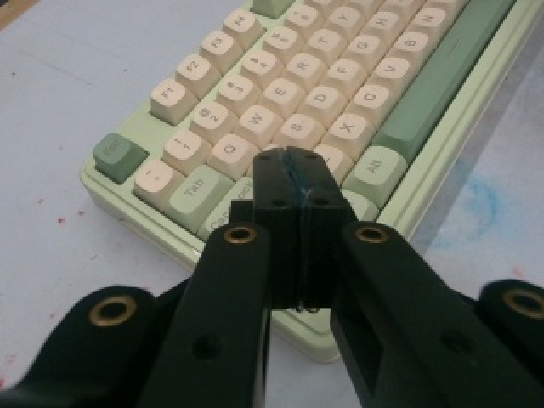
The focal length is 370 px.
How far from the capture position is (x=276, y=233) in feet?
0.28

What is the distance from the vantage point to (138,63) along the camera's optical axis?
0.26m

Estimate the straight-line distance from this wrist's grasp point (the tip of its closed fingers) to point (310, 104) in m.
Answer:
0.07

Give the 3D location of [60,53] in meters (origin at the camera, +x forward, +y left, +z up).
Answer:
(0.288, 0.168, 0.119)

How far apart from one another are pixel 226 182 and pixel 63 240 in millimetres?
103

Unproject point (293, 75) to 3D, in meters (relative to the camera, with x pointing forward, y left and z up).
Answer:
(0.174, -0.010, 0.061)

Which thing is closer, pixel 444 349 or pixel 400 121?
pixel 444 349

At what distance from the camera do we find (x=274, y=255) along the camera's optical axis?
0.285ft

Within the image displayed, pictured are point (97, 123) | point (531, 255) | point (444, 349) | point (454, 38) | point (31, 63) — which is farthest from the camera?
point (31, 63)

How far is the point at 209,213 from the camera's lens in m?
0.15

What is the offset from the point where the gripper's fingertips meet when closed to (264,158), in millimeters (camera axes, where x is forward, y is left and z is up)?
(7, 5, 9)

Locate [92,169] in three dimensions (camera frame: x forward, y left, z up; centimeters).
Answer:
(17.2, 8.4, 1.6)

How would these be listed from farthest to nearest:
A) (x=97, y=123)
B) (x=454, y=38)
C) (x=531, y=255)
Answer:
(x=97, y=123) > (x=454, y=38) > (x=531, y=255)

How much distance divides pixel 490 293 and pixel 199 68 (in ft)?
0.53

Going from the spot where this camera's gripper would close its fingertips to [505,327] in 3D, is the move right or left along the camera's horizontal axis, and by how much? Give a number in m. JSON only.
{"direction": "right", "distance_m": 0.034}

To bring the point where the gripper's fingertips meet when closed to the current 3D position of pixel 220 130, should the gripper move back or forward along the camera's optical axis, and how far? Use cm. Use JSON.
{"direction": "forward", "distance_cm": 5.6}

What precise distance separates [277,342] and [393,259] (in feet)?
0.29

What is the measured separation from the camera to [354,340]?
7.7 centimetres

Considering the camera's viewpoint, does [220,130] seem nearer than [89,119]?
Yes

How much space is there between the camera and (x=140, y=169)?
0.547 ft

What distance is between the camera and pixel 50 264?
18.6cm

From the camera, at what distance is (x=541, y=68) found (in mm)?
185

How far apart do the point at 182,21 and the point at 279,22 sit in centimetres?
11.0

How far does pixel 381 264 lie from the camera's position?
7.0cm

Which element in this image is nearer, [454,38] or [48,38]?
[454,38]

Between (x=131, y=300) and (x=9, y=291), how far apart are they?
16.2 centimetres
